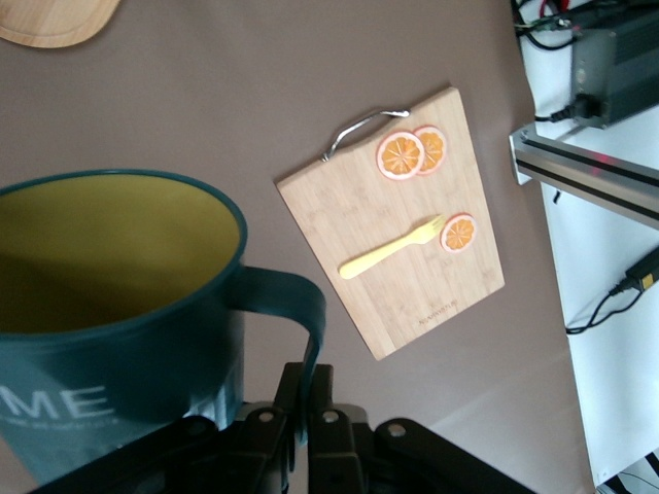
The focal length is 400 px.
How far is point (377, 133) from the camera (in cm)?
46.1
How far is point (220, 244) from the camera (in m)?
0.138
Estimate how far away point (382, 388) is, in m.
0.684
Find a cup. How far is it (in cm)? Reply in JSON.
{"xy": [127, 285], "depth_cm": 16.1}
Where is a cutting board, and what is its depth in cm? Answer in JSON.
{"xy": [348, 210], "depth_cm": 48.7}
